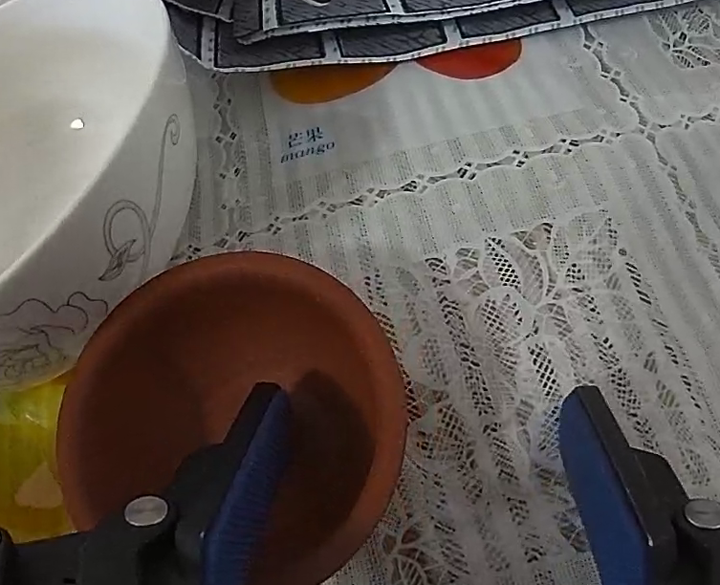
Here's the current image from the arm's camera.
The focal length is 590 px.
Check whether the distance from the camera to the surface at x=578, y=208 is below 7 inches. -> yes
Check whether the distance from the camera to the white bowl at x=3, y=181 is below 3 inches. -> no
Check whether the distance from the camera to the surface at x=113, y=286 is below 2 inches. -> no
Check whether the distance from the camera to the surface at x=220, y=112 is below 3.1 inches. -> no
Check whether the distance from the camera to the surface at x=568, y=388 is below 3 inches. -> no
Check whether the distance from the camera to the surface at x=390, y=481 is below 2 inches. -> no
